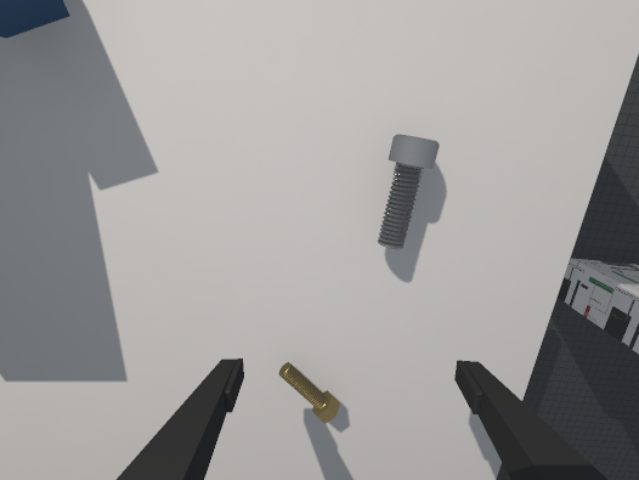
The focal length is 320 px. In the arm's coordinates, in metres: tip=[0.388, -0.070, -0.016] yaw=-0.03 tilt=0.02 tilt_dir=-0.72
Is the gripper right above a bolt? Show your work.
Bolt: pixel (306, 388)
Where the gripper would land: (343, 313)
Gap right in the image ~ -0.018 m
Gap up in the image ~ -0.039 m
Image right, in the arm's axes = (cos(yaw), sin(yaw)) = (cos(-0.03), sin(-0.03)) = (1.000, -0.030)
Image up, in the arm's axes = (-sin(yaw), cos(yaw)) = (0.030, 1.000)
Move = gap right * image right + gap up * image up = -0.018 * (1.000, -0.030) + (-0.039) * (0.030, 1.000) = (-0.019, -0.038) m
New position = tip + move = (0.388, -0.070) + (-0.019, -0.038) = (0.369, -0.108) m
Distance to move = sqrt((-0.019)**2 + (-0.038)**2) = 0.042 m
Lined up (within 0.02 m)? 0.042 >= 0.02, so no
